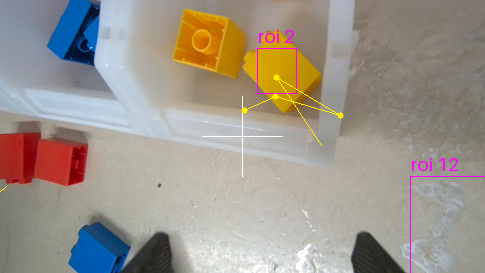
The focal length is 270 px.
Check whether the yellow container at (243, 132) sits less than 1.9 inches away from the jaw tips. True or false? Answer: false
